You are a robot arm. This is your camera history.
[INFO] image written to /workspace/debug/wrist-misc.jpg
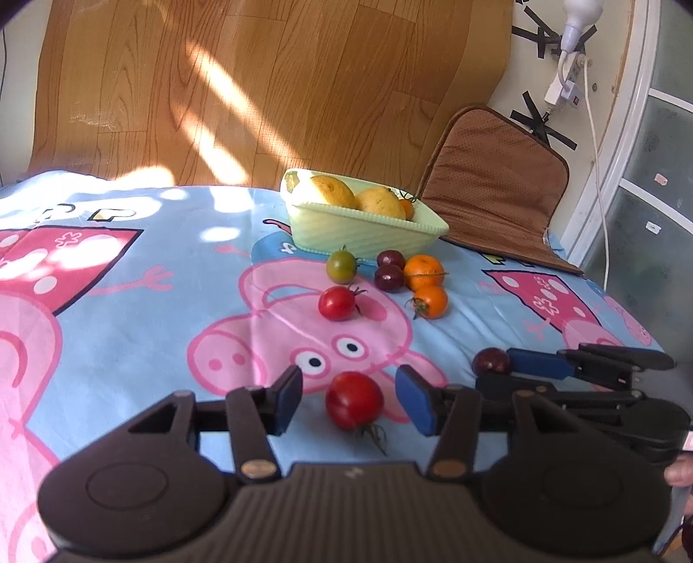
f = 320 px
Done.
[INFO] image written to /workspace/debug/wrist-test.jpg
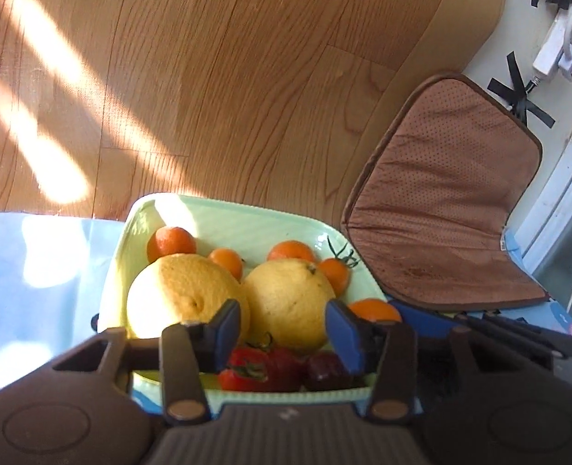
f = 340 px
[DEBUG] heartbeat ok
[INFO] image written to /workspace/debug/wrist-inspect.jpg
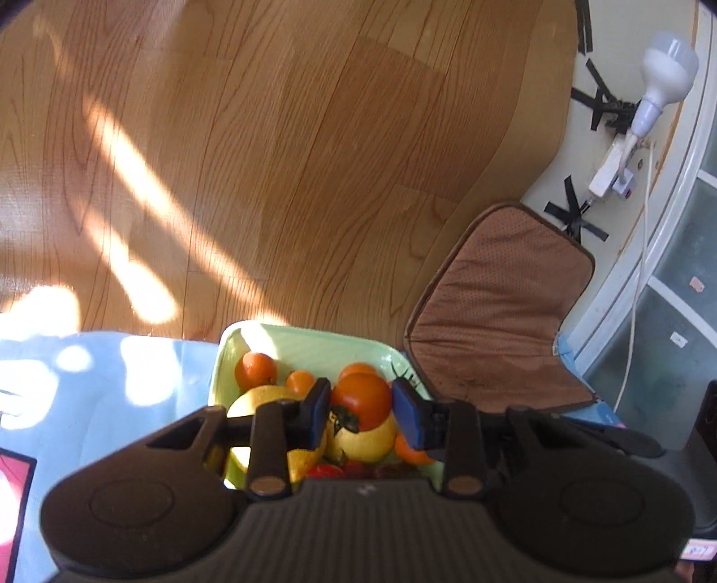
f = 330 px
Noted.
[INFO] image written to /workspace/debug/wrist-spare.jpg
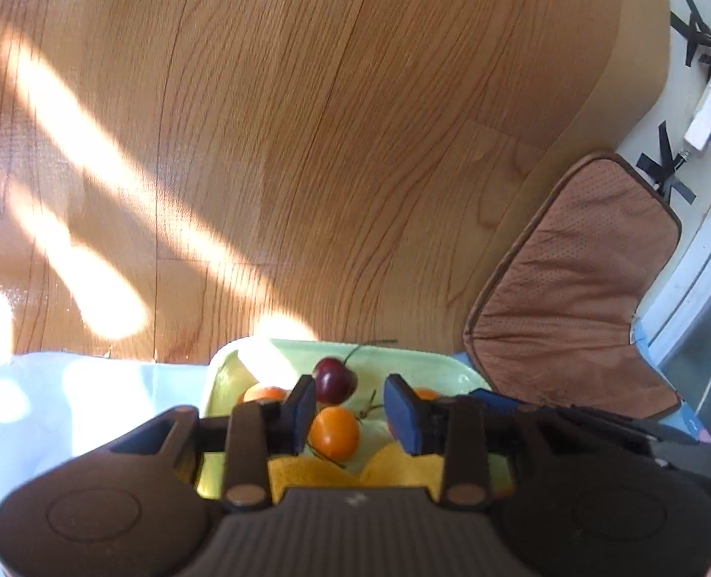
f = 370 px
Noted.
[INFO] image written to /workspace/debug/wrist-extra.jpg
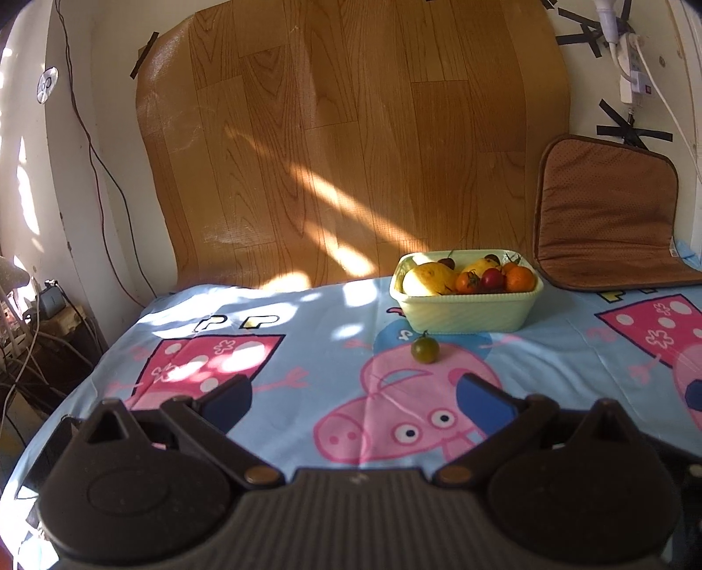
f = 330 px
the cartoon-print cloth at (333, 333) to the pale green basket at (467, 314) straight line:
16.2 cm
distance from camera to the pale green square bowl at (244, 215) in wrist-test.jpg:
28.1 cm
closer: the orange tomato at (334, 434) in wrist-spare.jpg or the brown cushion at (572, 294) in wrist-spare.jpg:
The orange tomato
